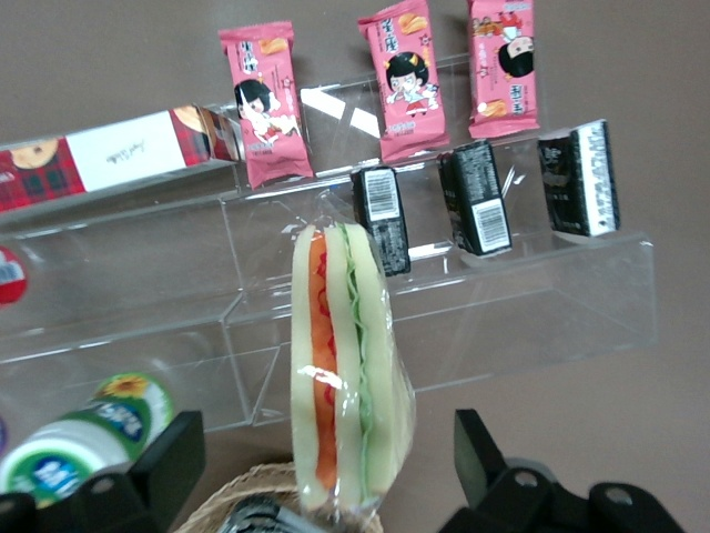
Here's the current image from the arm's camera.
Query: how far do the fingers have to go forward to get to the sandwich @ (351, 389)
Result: 5.1 cm.
